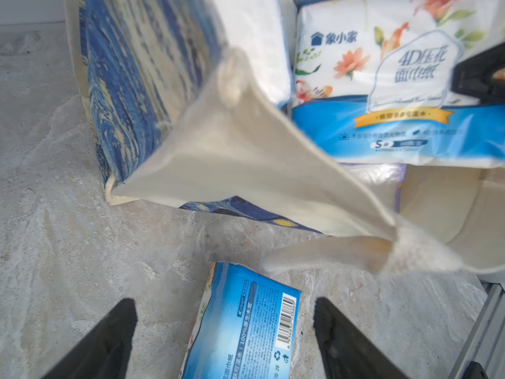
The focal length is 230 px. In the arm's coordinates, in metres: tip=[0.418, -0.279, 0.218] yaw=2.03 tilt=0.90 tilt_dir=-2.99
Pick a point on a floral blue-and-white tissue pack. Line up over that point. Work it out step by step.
Floral blue-and-white tissue pack: at (402, 82)
Spot straight below the gripper: (163, 284)
Offset right in the picture ≈ 0.089 m
Offset up in the picture ≈ 0.103 m
Picture right, in the arm's axes = (cos(yaw), sin(yaw)) = (cos(2.03), sin(2.03)) = (-0.443, 0.896)
Picture up, in the arm's axes = (-sin(yaw), cos(yaw)) = (-0.896, -0.443)
Move = offset right * picture right + offset up * picture up = 0.089 * (-0.443, 0.896) + 0.103 * (-0.896, -0.443) = (-0.132, 0.034) m
New position = tip + move = (0.418, -0.279) + (-0.132, 0.034) = (0.286, -0.245) m
Length of the move = sqrt((-0.132)^2 + 0.034^2) = 0.136 m
Already lined up (within 0.02 m)? 0.136 >= 0.02, so no
